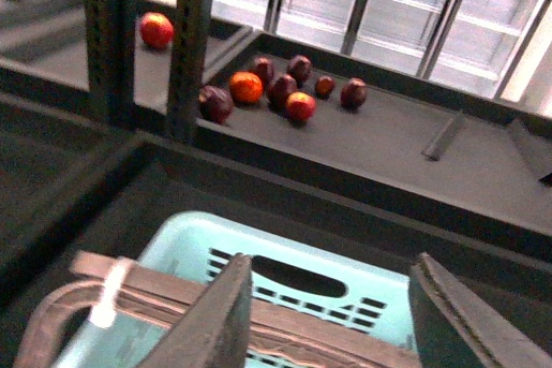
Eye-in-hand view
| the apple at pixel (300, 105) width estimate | 76 mm. |
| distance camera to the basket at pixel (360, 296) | 448 mm. |
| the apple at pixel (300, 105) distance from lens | 1121 mm. |
